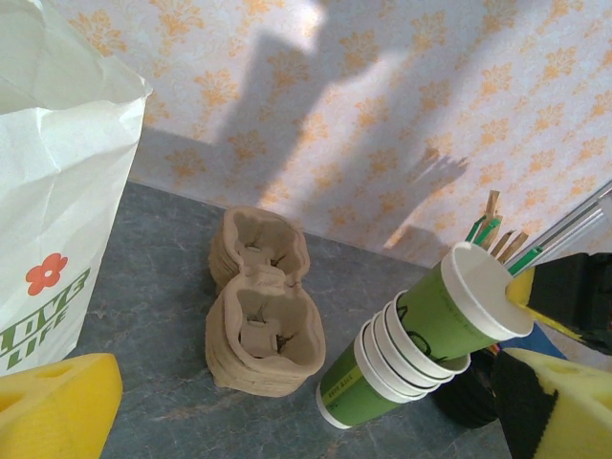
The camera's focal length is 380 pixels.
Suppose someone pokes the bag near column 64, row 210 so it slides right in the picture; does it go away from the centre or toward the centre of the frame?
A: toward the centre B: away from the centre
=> A
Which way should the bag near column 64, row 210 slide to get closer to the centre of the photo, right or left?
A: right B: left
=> A
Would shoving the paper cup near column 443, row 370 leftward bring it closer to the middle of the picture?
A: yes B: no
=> A
